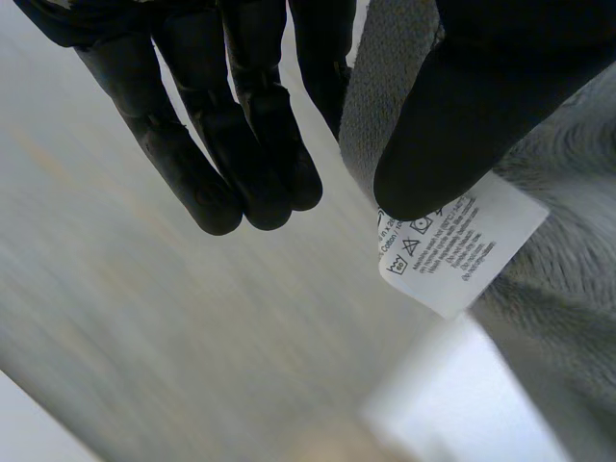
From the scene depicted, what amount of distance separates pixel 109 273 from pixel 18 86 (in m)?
0.273

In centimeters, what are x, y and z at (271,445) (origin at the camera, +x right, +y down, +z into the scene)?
(-5.5, 31.2, 55.5)

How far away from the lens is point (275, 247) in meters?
0.558

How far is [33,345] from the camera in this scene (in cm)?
49.3

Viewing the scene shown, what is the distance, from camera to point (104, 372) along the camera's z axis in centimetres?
51.0

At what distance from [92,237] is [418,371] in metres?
0.488

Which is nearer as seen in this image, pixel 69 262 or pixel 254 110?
pixel 254 110

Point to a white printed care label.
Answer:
(463, 245)

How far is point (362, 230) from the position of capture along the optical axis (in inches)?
22.95

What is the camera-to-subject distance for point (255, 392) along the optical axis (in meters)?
0.550

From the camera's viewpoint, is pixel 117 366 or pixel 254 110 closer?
pixel 254 110

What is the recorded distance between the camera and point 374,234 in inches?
23.08

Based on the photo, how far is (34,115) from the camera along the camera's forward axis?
49.7 centimetres

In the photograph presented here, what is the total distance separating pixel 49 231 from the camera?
49.9 centimetres

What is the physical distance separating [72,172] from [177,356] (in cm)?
28.9

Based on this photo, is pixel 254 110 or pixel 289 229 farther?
pixel 289 229

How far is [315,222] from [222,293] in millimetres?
169

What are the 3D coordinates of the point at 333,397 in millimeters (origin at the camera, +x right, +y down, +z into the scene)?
(37, 249, 572)
